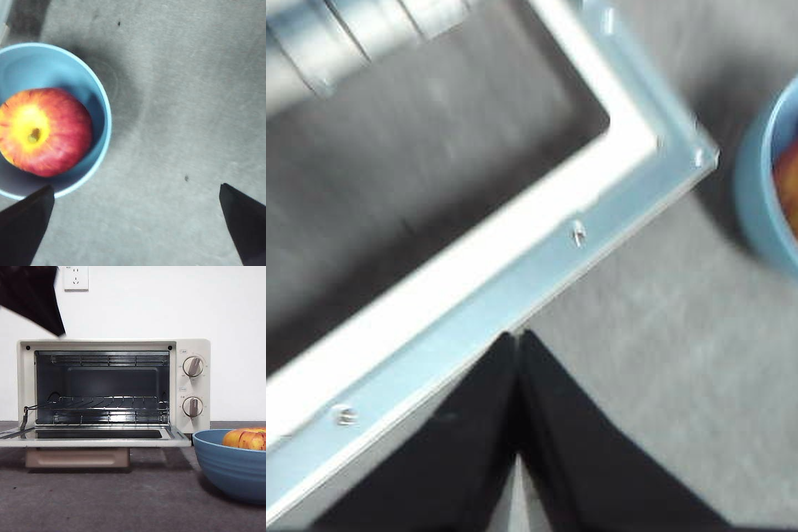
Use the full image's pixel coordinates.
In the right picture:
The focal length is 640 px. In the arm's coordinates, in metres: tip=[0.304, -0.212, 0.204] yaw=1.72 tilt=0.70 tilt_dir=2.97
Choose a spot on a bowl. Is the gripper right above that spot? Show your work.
Bowl: at (757, 185)
Spot straight below the gripper: (430, 372)
Gap right in the picture ≈ 0.157 m
Gap up in the picture ≈ 0.088 m
Picture right, in the arm's axes = (cos(yaw), sin(yaw)) = (cos(1.72), sin(1.72)) = (-0.149, 0.989)
Picture up, in the arm's axes = (-sin(yaw), cos(yaw)) = (-0.989, -0.149)
Move = gap right × picture right + gap up × picture up = 0.157 × (-0.149, 0.989) + 0.088 × (-0.989, -0.149) = (-0.110, 0.142) m
Target = tip + move = (0.304, -0.212) + (-0.110, 0.142) = (0.194, -0.070) m
Length of the move = √((-0.110)² + 0.142²) = 0.180 m
Lined up (within 0.02 m)? 0.180 ≥ 0.02, so no
